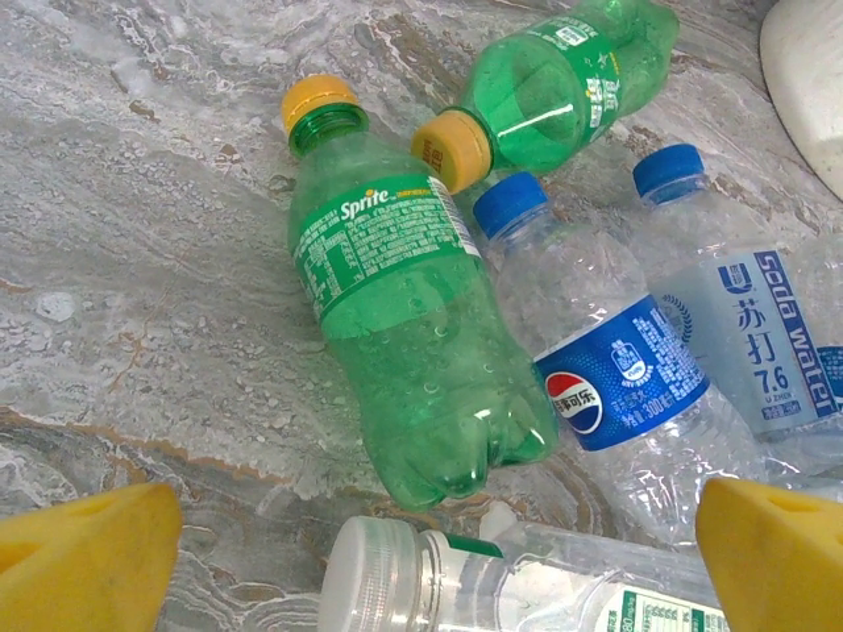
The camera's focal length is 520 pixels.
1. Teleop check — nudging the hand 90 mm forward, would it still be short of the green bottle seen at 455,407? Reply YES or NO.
NO
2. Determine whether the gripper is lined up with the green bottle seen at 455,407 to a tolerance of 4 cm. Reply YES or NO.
YES
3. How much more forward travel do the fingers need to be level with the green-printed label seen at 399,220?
8.8 cm
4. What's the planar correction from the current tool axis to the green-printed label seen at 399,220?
1.1 cm left, 3.0 cm up
